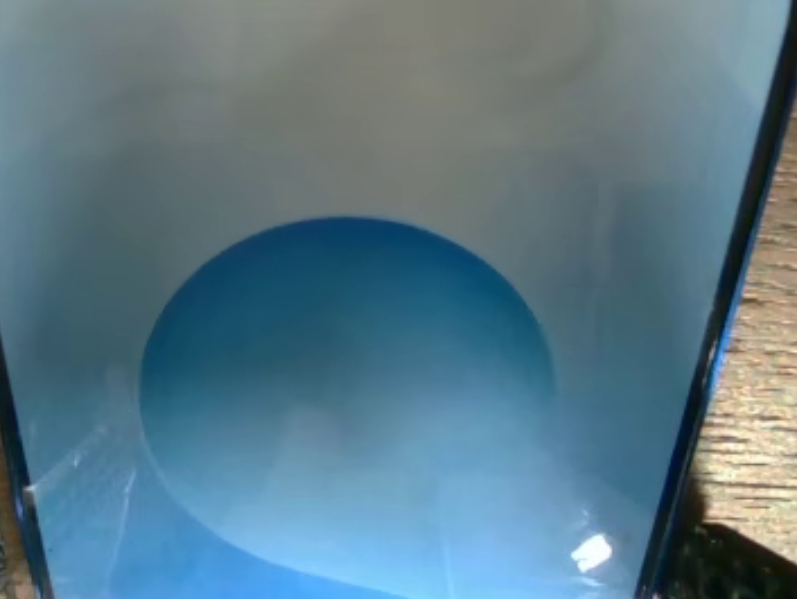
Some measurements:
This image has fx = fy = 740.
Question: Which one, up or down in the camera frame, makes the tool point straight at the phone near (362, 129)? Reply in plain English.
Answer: To line up on the phone, the camera view shows the gripper should go up.

